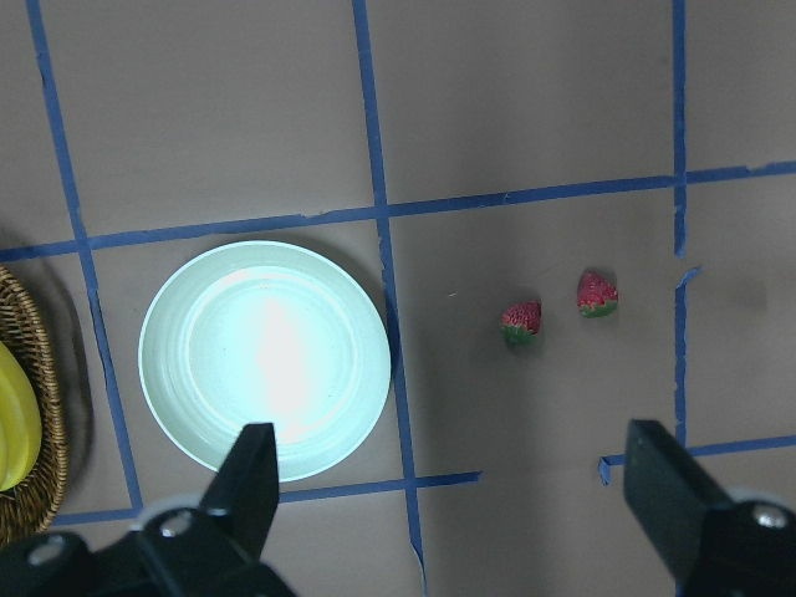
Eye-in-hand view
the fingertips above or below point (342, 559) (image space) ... above
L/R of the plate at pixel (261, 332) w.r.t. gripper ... left
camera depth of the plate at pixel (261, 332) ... 469 mm
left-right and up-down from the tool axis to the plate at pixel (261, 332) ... 136 mm to the left and 54 mm down
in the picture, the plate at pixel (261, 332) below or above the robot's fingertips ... above
